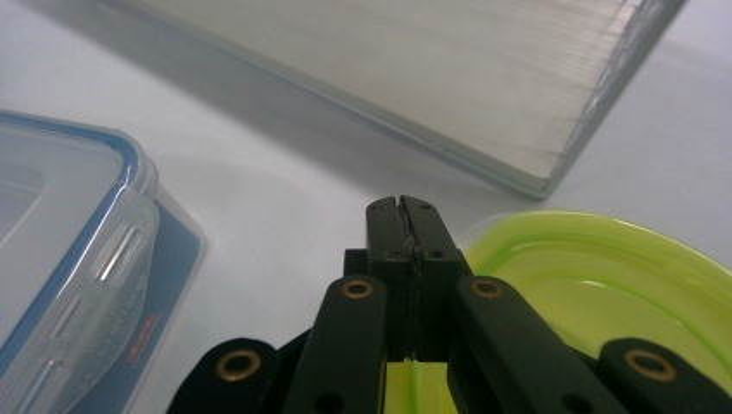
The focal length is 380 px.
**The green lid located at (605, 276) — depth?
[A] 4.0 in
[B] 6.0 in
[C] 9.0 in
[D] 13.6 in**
B

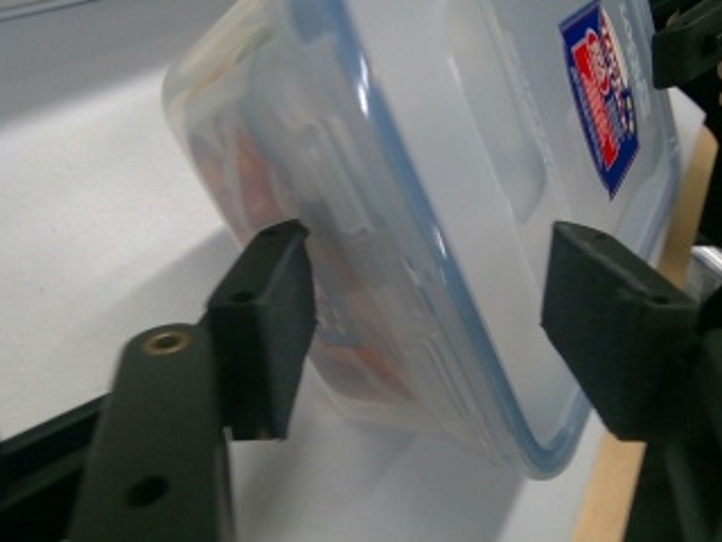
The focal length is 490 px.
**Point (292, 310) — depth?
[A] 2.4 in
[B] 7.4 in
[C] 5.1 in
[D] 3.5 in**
D

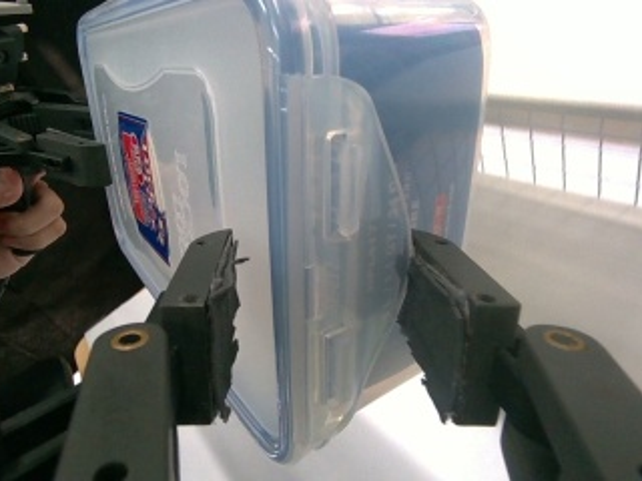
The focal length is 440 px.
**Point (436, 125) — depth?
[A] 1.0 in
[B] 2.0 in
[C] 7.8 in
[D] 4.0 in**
D

